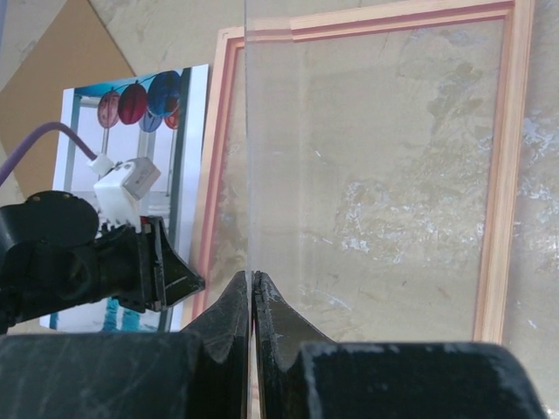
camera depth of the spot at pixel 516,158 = 14.1in
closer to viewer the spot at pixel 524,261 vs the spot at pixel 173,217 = the spot at pixel 524,261
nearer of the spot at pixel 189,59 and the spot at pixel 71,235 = the spot at pixel 71,235
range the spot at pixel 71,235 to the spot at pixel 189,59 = 13.1in
